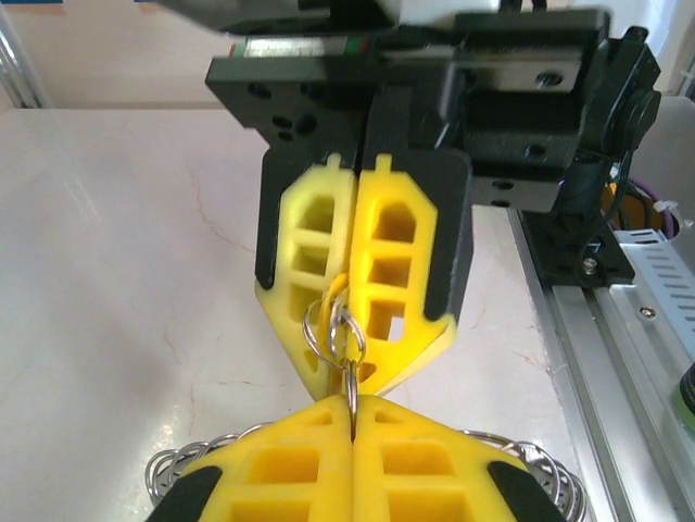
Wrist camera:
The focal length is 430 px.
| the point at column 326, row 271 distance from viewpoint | 4.2 in |
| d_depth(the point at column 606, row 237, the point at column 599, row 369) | 3.2 in |
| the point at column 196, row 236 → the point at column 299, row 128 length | 11.9 in |
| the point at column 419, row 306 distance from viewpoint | 3.9 in |
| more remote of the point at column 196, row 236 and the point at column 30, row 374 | the point at column 196, row 236 |
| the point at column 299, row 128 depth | 4.6 in |
